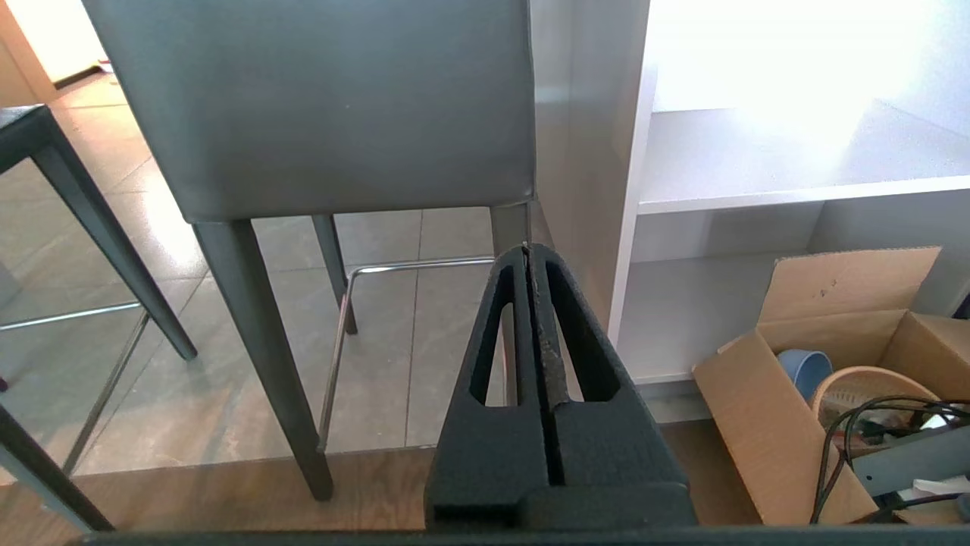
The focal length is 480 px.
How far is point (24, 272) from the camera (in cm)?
136.4
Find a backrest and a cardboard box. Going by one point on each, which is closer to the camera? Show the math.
Backrest: pixel (321, 105), depth ≈ 43.4 cm
Cardboard box: pixel (840, 294), depth ≈ 69.7 cm
Depths: 43.4 < 69.7
Closer to the camera: backrest
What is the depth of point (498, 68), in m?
0.417
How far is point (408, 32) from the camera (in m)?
0.400
